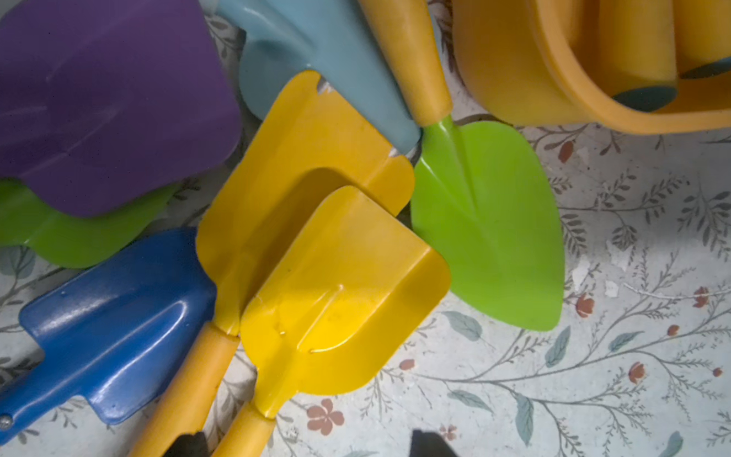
Depth of the spot at pixel (245, 367) from the viewer? A rough figure will do.
Answer: I'd estimate 161 mm.
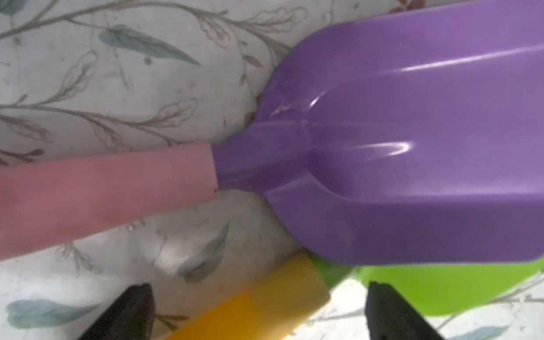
Depth of the spot at pixel (427, 130) from the viewer? A rough figure will do.
Answer: I'd estimate 95 mm.
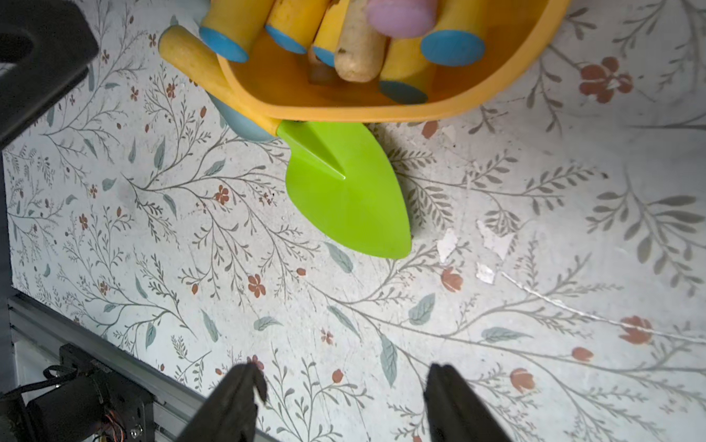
Depth of the spot at pixel (96, 361) from the viewer? A rough figure will do.
Answer: I'd estimate 447 mm.
